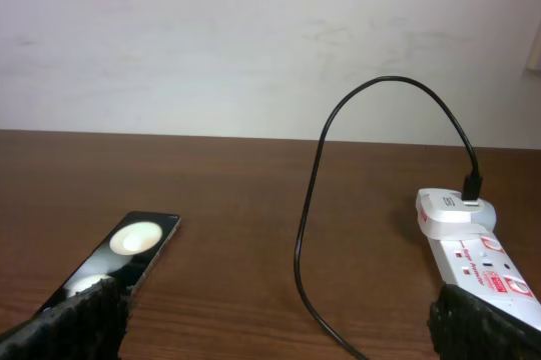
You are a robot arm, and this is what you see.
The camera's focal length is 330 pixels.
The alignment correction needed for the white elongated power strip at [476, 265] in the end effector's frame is 18 cm right and 13 cm down.
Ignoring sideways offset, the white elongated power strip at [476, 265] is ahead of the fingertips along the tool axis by 18 cm.
